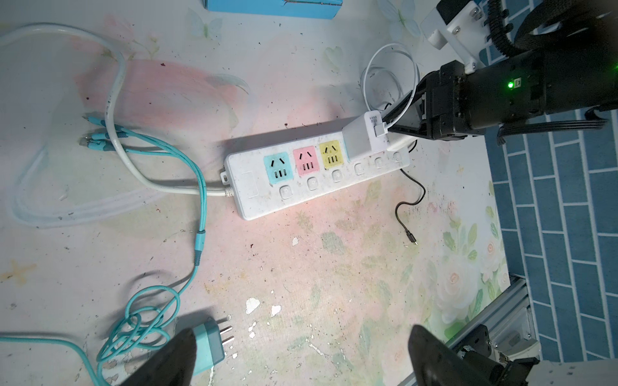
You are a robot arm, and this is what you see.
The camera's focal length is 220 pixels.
Q1. What's the remaining forward stroke to the power strip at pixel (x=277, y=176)? Roughly is fine. Write numbers in words.
A1. twenty centimetres

Q2. how far left-right is the power strip relative to the hand
Roughly is fine. Write numbers in words.
A2. three centimetres left

